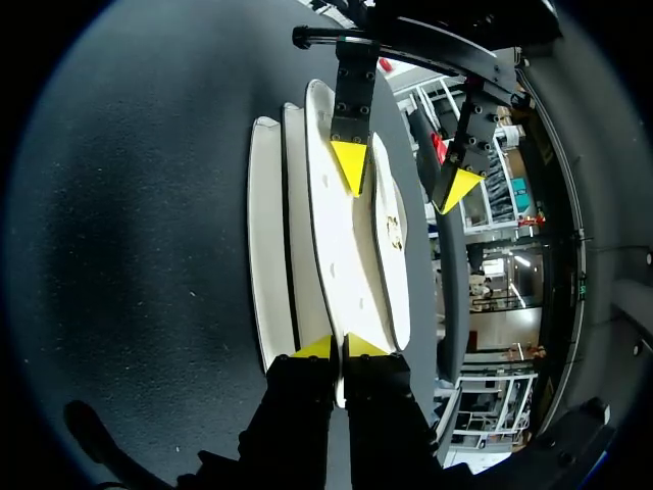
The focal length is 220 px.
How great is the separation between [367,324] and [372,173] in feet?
0.37

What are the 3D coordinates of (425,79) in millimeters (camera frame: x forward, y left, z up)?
(2375, -1391, 2761)

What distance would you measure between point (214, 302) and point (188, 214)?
0.05 m

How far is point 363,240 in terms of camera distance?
0.465 feet

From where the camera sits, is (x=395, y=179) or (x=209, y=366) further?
(x=395, y=179)

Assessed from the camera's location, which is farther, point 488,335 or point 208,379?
point 488,335

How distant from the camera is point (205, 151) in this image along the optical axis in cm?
10.6

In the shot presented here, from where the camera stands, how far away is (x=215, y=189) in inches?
4.42

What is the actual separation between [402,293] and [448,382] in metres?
1.10

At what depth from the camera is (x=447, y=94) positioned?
7.800ft

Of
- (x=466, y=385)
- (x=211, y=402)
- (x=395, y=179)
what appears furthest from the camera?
(x=466, y=385)

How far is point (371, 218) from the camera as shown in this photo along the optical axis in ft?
0.48

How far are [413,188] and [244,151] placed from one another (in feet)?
1.30

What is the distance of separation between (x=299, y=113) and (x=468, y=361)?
3.08 meters

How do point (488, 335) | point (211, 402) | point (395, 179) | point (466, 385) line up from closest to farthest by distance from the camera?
point (211, 402) → point (395, 179) → point (466, 385) → point (488, 335)

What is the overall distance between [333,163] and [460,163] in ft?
0.27

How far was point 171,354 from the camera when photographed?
79mm

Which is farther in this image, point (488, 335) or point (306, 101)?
point (488, 335)

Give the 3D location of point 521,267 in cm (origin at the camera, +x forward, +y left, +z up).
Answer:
(334.6, -390.1, -31.6)

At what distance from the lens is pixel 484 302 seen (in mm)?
3846

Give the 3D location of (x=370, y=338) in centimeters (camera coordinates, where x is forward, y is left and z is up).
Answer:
(13.8, -2.2, -5.8)

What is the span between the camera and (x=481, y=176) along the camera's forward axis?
0.11 meters

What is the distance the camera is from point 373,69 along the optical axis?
0.283ft
